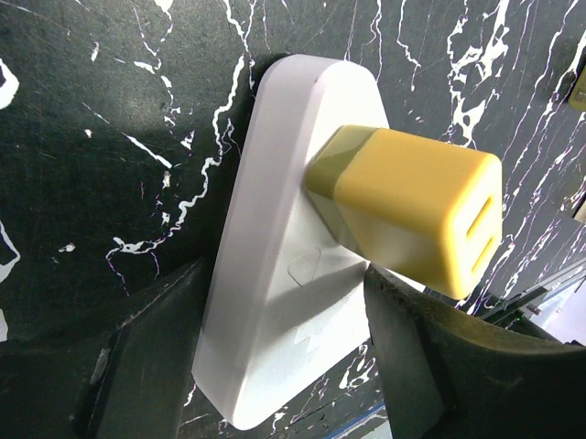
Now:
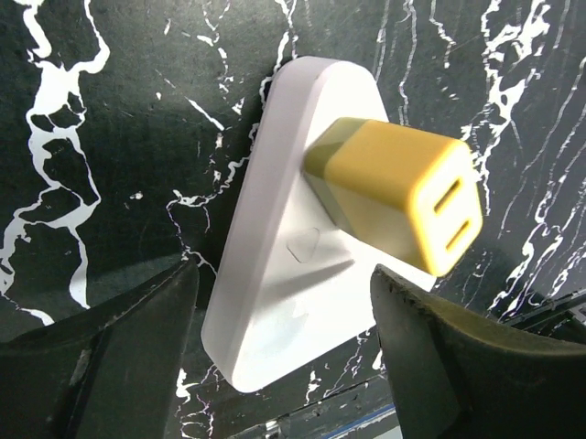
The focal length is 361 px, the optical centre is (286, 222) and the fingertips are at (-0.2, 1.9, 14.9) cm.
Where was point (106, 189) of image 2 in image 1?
[26, 244]
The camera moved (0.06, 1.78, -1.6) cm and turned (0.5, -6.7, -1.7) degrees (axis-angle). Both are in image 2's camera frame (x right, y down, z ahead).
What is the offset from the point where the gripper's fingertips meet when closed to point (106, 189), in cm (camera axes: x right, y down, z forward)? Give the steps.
Match in image 1: (26, 244)
Lens distortion: small
Corrected for the turn = (26, 244) rotated by (-0.5, 6.7, 1.7) degrees = (85, 239)
Shift in y = 239 - 189 = 50 px
Pixels from centre = 239 - 222 = 17 px
Depth = (focal length * move down - pixels from centre * move ahead) / shift = (361 * 1.78 - 17 * (-1.6)) / 50 = (642.58 - (-27.2)) / 50 = 669.78 / 50 = 13.4 cm
Right of the camera = (x - centre x) * depth / focal length = (106 - 286) * 13.4 / 361 = -6.7 cm
Down from the camera = (y - centre y) * depth / focal length = (189 - 222) * 13.4 / 361 = -1.2 cm
From the fingertips = (right, down, depth) - fingertips = (-6.7, -1.2, 13.4) - (-0.2, 1.9, 14.9) = (-6.5, -3.1, -1.5) cm
If I closed now, would that point be between the fingertips? no
